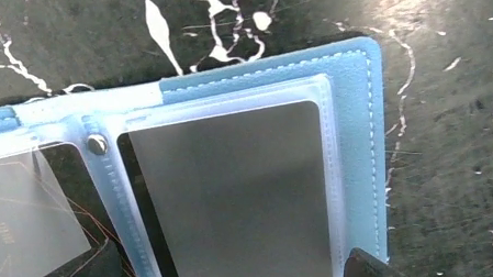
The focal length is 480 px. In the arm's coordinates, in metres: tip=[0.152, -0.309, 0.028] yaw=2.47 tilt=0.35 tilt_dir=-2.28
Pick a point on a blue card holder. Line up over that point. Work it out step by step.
Blue card holder: at (213, 166)
Spot straight below the gripper: (227, 245)
Gap right in the image: about -0.003 m
Gap up in the image: about 0.028 m
Image right, in the arm's axes = (cos(yaw), sin(yaw)) = (cos(2.47), sin(2.47)) = (-0.783, 0.622)
Image up, in the arm's axes = (-sin(yaw), cos(yaw)) = (-0.622, -0.783)
Move = gap right * image right + gap up * image up = -0.003 * (-0.783, 0.622) + 0.028 * (-0.622, -0.783) = (-0.015, -0.024) m
New position = tip + move = (0.152, -0.309) + (-0.015, -0.024) = (0.137, -0.333) m
Length of the move = sqrt((-0.015)^2 + (-0.024)^2) = 0.028 m
Lined up before the move (within 0.02 m)? 0.028 >= 0.02, so no
